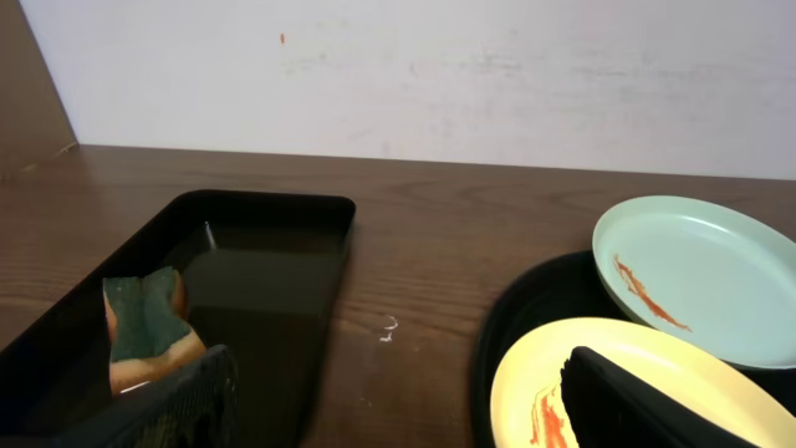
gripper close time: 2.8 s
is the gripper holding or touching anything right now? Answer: It doesn't look like it's gripping anything, though one finger is right over the yellow plate.
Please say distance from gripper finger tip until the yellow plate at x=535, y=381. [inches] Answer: 8.4 inches from the fingertips.
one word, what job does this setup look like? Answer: Dishwashing
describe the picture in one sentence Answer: A wrist camera view of a brown wood-grain table with a green and tan sponge in a black rectangular tray on the left, and a stained yellow plate and a stained pale green plate in a dark round container on the right.
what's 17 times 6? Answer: 17 times 6 is 102.
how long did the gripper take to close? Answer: The gripper took 2.8 s to close.
